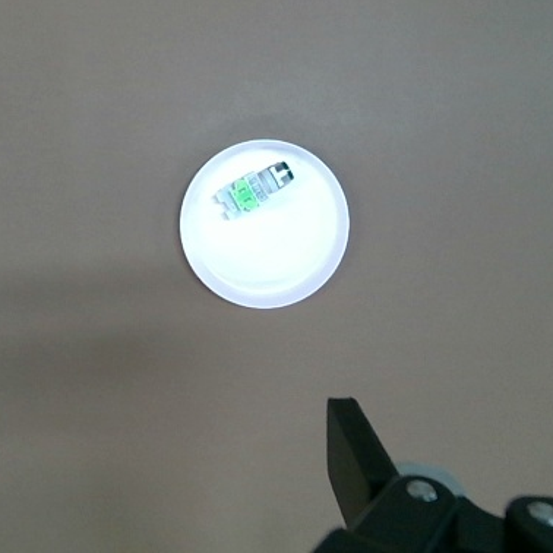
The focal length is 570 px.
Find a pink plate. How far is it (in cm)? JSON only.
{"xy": [268, 253], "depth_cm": 63.1}
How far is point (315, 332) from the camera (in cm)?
63.8
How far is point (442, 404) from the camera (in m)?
0.642
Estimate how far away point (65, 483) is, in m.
0.646
